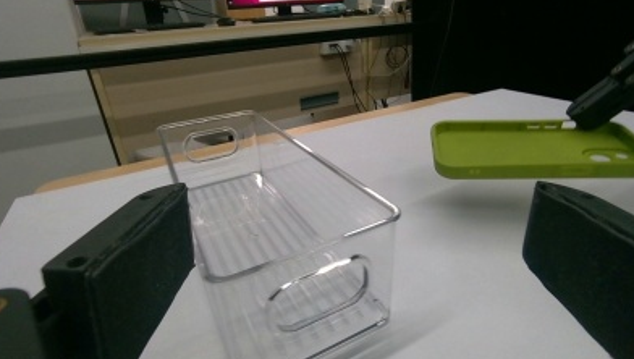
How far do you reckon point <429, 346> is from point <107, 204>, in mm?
Looks like 339 mm.
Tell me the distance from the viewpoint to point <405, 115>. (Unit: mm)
It's 583 mm away.
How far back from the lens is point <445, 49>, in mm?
That's 1505 mm.
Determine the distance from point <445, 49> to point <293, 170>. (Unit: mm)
About 1447 mm apart.
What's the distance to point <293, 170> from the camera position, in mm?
Estimated at 302 mm.
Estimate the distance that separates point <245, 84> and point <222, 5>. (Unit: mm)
I get 591 mm.
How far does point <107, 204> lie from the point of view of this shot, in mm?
Depth: 370 mm.
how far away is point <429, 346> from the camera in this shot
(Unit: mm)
Roughly 194 mm.
